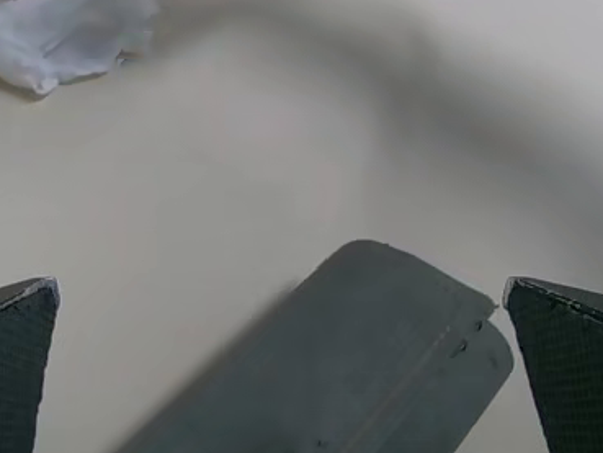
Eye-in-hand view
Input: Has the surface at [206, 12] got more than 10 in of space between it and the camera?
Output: yes
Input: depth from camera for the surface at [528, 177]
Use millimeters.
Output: It's roughly 291 mm from the lens.
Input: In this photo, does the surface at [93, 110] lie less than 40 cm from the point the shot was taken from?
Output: yes
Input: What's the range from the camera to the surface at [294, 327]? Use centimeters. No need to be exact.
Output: Somewhere near 18 cm.
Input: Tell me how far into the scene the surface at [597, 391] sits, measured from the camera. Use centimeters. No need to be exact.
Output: Around 8 cm.
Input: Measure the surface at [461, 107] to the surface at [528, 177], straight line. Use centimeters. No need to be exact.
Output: Close to 5 cm.
